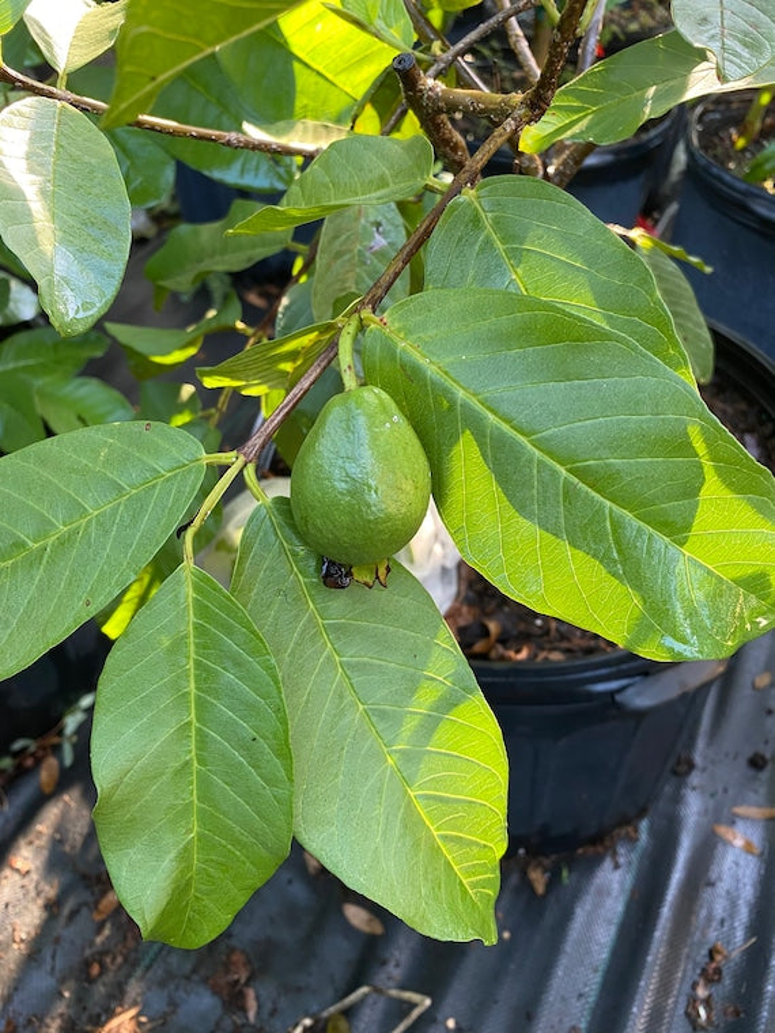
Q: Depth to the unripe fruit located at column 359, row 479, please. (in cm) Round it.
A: Roughly 33 cm from the viewpoint.
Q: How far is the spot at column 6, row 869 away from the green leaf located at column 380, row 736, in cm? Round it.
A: Somewhere around 49 cm.
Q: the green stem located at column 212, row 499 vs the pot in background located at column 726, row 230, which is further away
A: The pot in background, it's more distant.
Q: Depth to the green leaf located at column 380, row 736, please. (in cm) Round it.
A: Roughly 35 cm from the viewpoint.
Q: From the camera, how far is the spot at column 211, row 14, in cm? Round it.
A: Around 27 cm.
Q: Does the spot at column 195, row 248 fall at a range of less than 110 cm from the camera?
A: Yep.
